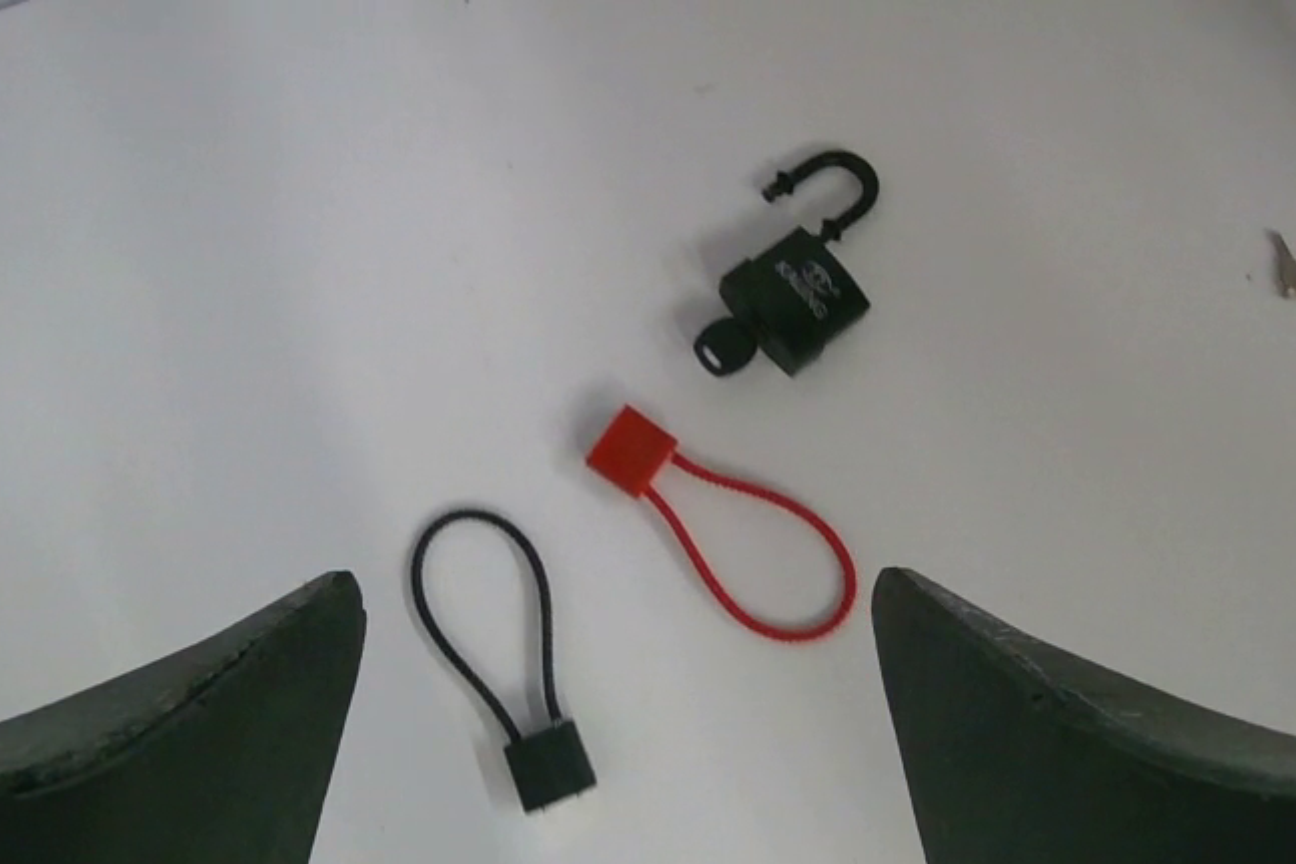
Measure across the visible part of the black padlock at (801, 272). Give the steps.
Physical size: about 5.3 cm
Endpoints: (764, 254), (868, 304)
Apparent size = sqrt((868 - 764)^2 + (304 - 254)^2) = 115 px
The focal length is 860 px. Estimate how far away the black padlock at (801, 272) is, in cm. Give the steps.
Distance from the camera = focal length * physical size / apparent size = 860 * 5.3 / 115 = 39.6 cm
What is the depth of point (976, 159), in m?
0.432
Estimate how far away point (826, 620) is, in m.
0.401
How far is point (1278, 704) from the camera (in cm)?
39.2
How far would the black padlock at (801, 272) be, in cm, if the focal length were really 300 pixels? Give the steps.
Distance from the camera = focal length * physical size / apparent size = 300 * 5.3 / 115 = 13.8 cm
